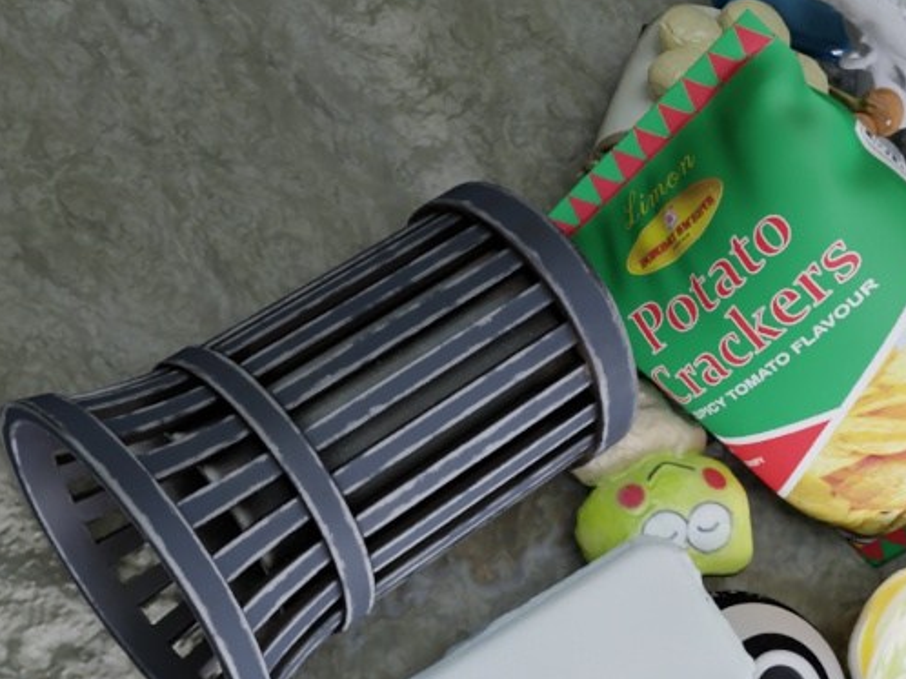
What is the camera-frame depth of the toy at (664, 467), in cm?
82.4
